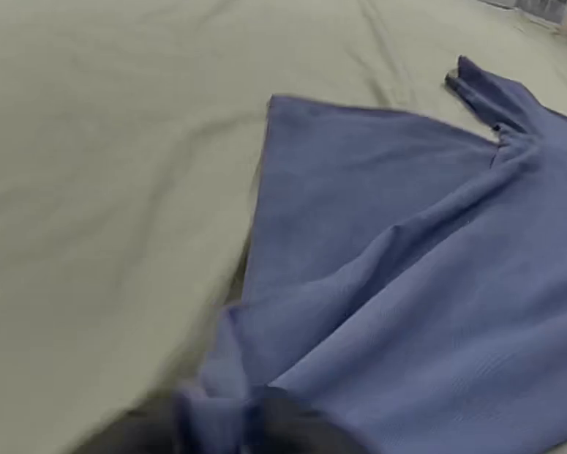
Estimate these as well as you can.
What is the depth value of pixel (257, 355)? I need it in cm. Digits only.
18.6

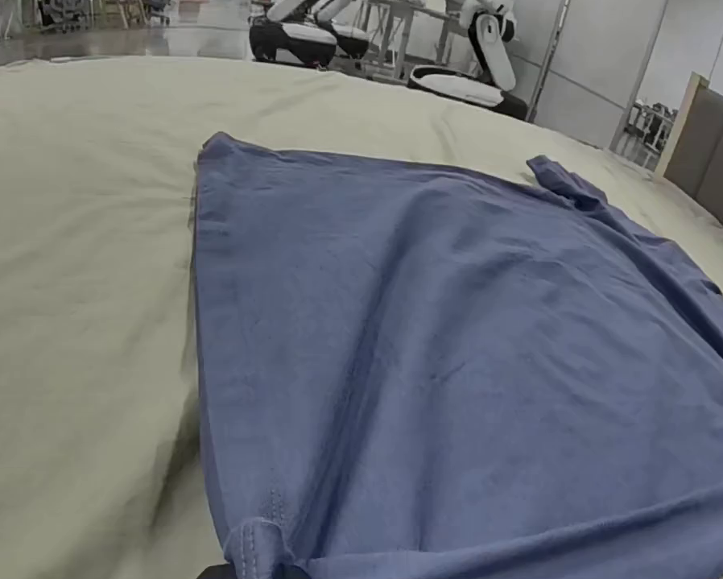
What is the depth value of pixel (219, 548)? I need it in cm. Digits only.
13.4

